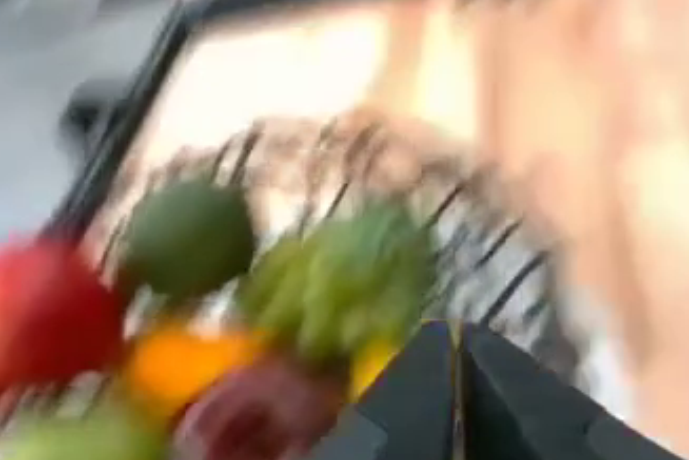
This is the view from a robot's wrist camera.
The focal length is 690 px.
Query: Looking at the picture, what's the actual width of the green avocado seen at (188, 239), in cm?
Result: 6.3 cm
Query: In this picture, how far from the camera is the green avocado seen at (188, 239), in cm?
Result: 32.3 cm
